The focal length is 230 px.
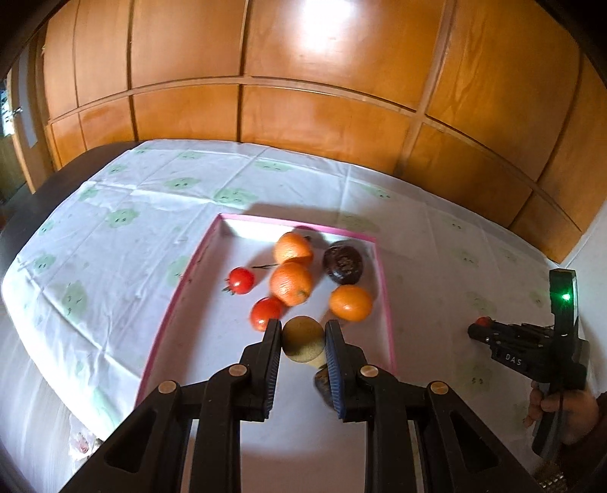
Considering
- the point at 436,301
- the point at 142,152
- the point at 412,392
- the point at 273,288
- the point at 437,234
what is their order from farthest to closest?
the point at 142,152
the point at 437,234
the point at 436,301
the point at 273,288
the point at 412,392

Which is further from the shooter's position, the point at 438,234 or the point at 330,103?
the point at 330,103

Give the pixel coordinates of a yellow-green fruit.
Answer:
[304, 338]

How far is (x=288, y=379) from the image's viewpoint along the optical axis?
173 millimetres

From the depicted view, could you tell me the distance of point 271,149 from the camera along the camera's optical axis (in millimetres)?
454

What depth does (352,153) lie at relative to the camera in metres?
0.461

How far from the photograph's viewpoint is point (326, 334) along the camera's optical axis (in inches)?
4.19

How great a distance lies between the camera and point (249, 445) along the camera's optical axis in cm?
13.2

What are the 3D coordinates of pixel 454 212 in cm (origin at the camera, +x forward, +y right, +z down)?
(42.4, 33.7, -11.6)

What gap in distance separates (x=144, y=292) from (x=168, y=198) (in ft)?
0.569

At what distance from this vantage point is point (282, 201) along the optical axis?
328mm

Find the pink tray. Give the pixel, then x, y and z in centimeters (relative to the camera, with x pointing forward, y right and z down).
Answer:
(381, 289), at (21.8, 7.7, 2.4)

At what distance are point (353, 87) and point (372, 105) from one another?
0.055 meters

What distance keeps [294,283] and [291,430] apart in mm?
122

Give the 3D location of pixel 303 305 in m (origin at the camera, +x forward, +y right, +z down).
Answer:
(0.222, 0.002, 0.039)

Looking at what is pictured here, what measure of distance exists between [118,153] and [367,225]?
64.5cm

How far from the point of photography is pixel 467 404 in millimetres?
168

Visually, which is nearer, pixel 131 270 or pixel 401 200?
pixel 131 270

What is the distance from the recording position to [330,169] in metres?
0.425
